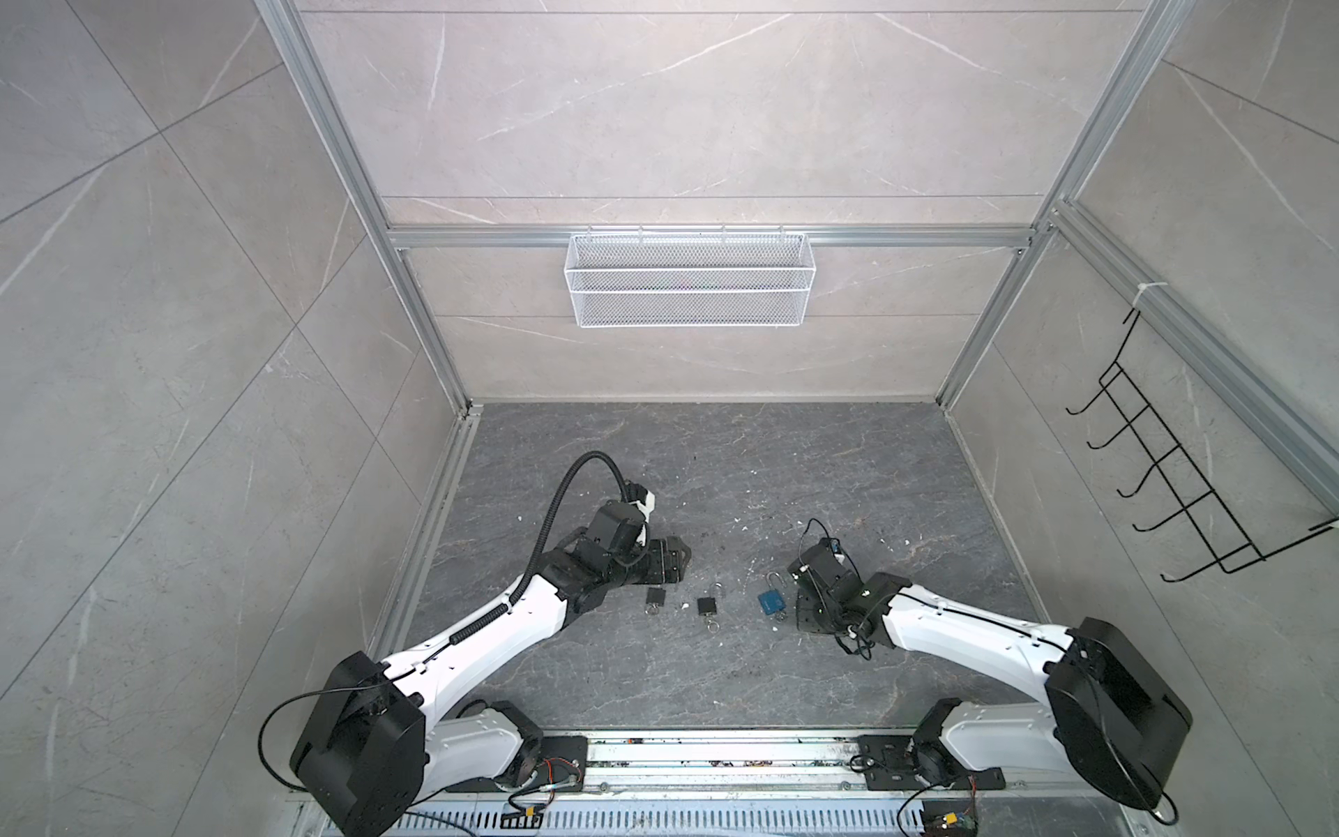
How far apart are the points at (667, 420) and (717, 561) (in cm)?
37.7
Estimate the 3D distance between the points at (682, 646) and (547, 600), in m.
0.39
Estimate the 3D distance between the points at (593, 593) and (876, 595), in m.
0.34
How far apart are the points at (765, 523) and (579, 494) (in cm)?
38.7
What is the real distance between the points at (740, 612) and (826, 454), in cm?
42.2
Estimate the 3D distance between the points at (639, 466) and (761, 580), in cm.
35.8
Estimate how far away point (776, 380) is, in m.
1.24
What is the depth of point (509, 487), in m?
1.07
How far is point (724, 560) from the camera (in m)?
0.97
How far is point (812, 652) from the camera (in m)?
0.86
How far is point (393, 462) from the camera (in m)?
0.99
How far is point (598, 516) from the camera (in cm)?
63.6
